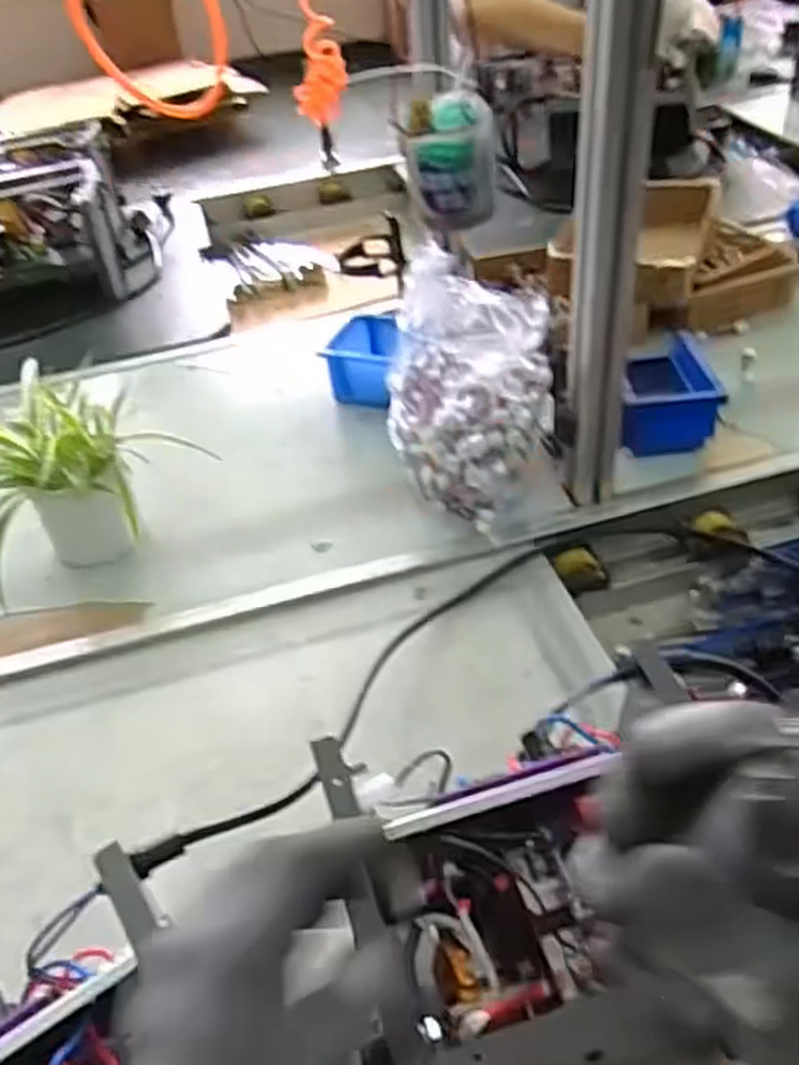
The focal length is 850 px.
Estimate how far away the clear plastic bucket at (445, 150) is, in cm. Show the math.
Opposite edges: (454, 87), (453, 232)
Real size ≈ 9.9 cm
Size in the image = √((454 - 453)² + (232 - 87)²) = 145 px
Depth = focal length · real size / size in the image = 850 · 9.9 / 145 = 58.0 cm
